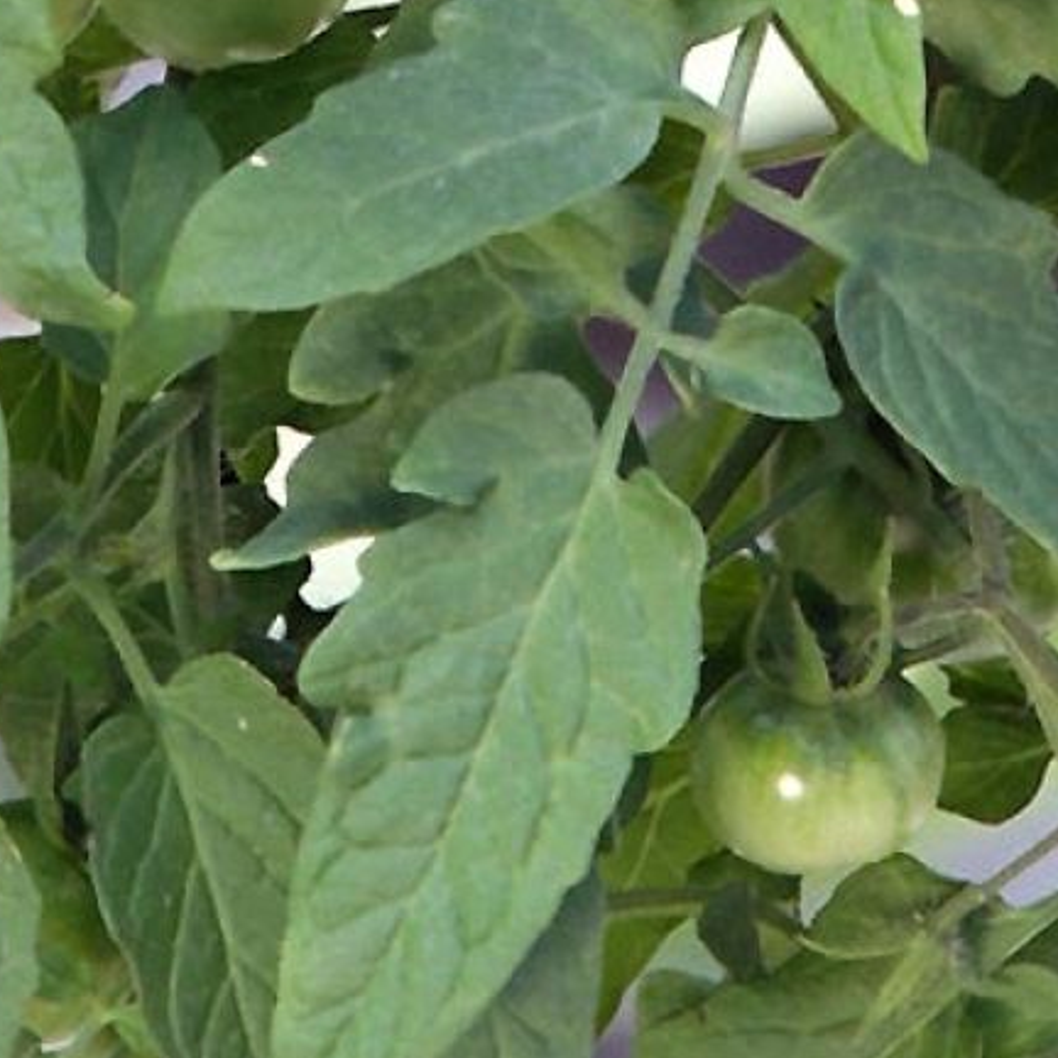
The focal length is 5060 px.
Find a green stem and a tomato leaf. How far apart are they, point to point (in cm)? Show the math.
Green stem: at (684, 246), depth ≈ 54.4 cm
Tomato leaf: at (473, 738), depth ≈ 51.3 cm
Difference across the image ≈ 5.5 cm
Depth difference = 54.4 - 51.3 = 3.1 cm
Total distance = √(difference across the image² + depth difference²) = √(5.5² + 3.1²) = 6.3 cm
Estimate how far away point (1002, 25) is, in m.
0.563
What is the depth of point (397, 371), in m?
0.562
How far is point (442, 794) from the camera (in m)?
0.510
